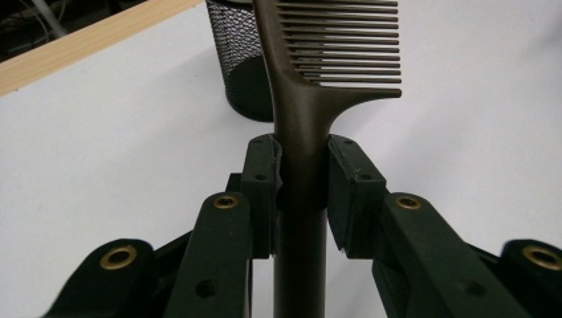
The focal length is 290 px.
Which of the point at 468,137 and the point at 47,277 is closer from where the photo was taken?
the point at 47,277

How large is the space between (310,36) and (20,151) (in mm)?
249

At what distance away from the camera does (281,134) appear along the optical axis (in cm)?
10.2

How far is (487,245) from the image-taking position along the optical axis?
17.4cm

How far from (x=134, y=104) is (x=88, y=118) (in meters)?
0.039

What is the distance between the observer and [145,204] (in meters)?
0.195

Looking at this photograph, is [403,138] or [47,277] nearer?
[47,277]

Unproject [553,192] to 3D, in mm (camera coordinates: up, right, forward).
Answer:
(-23, 183, 192)

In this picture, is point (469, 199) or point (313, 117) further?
point (469, 199)

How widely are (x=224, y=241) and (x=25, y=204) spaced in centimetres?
21.5

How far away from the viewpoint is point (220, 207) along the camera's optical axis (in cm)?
7.2

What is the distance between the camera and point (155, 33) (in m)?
0.311

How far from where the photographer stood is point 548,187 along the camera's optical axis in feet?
0.638

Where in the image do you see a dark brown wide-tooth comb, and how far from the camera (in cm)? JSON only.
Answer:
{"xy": [312, 86], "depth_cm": 10.1}

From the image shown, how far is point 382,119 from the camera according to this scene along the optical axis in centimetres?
23.2

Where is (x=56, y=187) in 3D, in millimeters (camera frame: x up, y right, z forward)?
(-20, -161, 204)

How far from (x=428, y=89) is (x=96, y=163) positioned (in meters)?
0.279

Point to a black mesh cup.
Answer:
(241, 60)

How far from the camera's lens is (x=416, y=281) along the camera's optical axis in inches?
2.20
